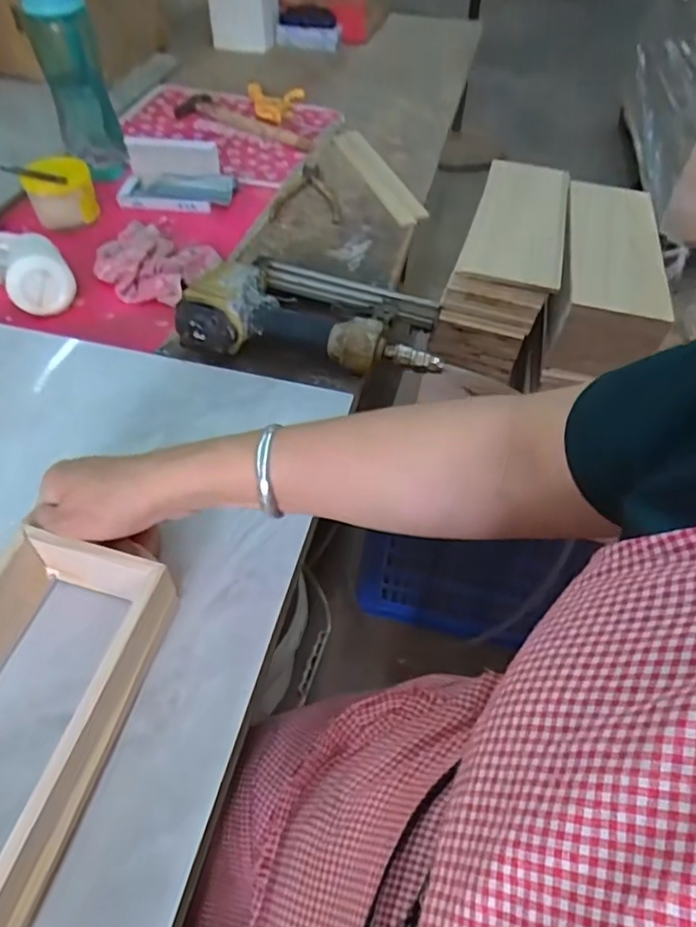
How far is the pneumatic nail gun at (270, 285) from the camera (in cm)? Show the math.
Edges: (175, 322), (441, 359)
Actual size ≈ 27.4 cm
Size in the image = √((441 − 175)² + (359 − 322)²) = 269 px
Focal length ≈ 610 px
Distance = focal length × actual size ÷ size in the image = 610 × 27.4 ÷ 269 = 62.1 cm
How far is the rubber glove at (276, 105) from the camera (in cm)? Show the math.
Edges: (248, 96), (305, 96)
Actual size ≈ 9.6 cm
Size in the image = 305 − 248 = 57 px
Distance = focal length × actual size ÷ size in the image = 610 × 9.6 ÷ 57 = 102.7 cm
